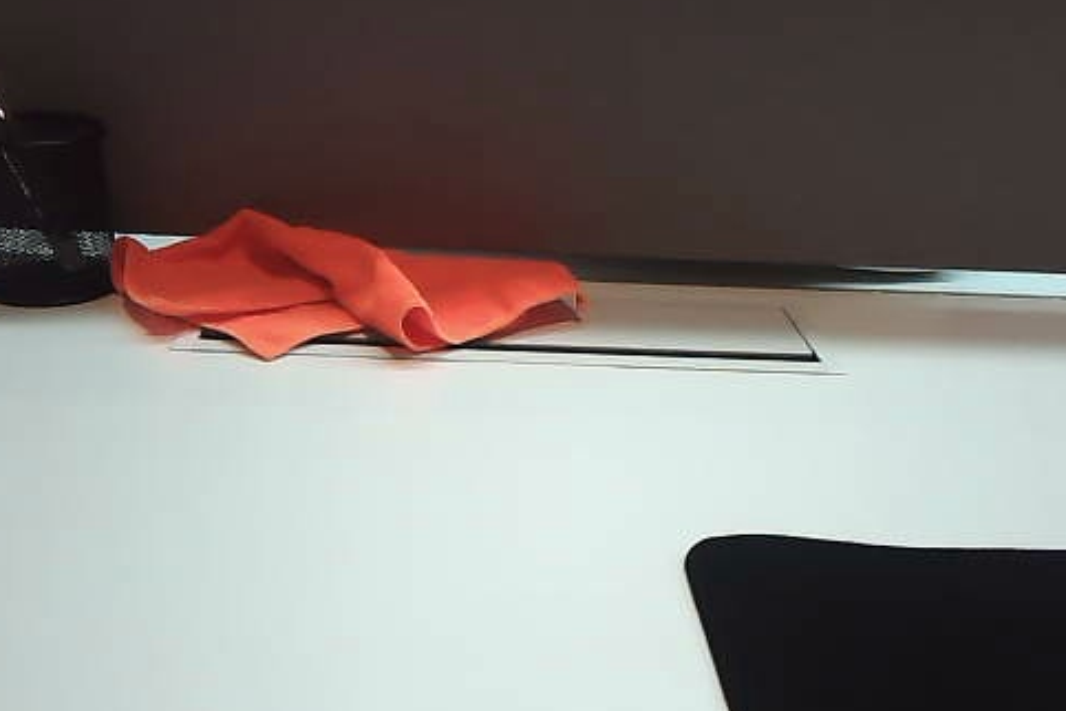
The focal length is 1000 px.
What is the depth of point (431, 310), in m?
0.57
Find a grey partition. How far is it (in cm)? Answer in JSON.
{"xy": [601, 102], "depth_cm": 64.9}
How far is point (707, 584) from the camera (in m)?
0.40
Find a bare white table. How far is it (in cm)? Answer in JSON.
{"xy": [272, 610], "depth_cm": 37.2}
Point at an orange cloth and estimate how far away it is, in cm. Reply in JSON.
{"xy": [338, 283], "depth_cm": 61.6}
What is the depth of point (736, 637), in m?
0.37
